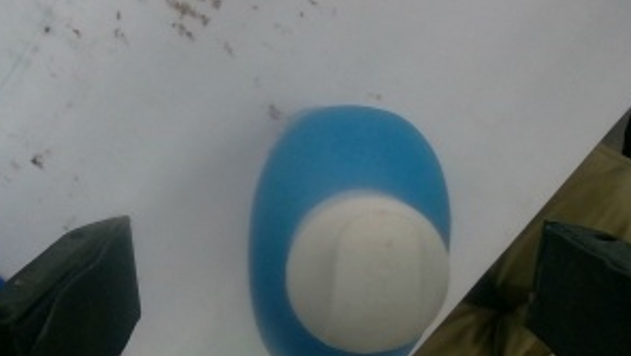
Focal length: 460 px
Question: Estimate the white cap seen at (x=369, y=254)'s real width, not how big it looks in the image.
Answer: approx. 3.1 centimetres

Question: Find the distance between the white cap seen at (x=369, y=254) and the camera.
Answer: approx. 8.5 centimetres

